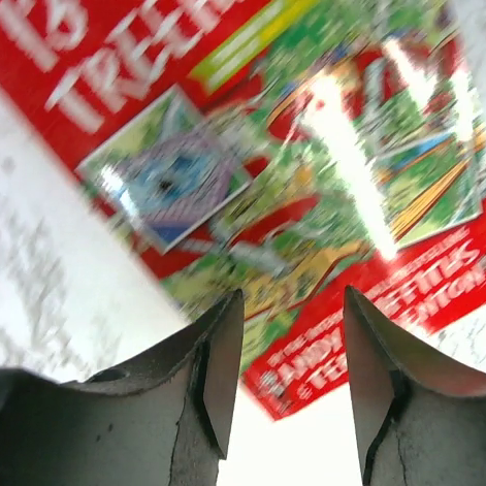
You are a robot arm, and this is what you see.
Estimate the straight-line distance from the gripper tips to the cover at (301, 155).
around 0.052 metres
